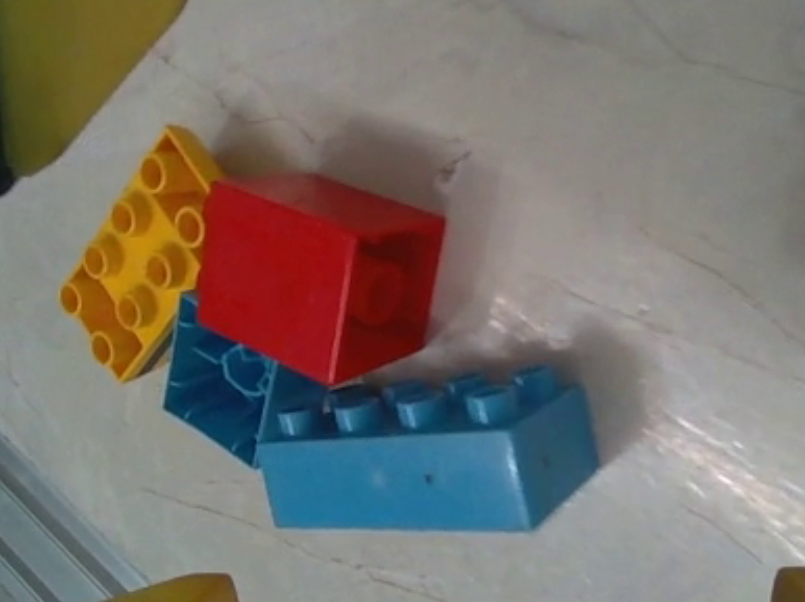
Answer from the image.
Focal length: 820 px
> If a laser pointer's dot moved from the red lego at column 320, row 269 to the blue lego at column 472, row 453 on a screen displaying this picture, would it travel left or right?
Right.
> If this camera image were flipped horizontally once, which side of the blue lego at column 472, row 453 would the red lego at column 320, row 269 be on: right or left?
Right.
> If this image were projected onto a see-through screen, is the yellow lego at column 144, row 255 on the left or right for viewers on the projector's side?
Left.
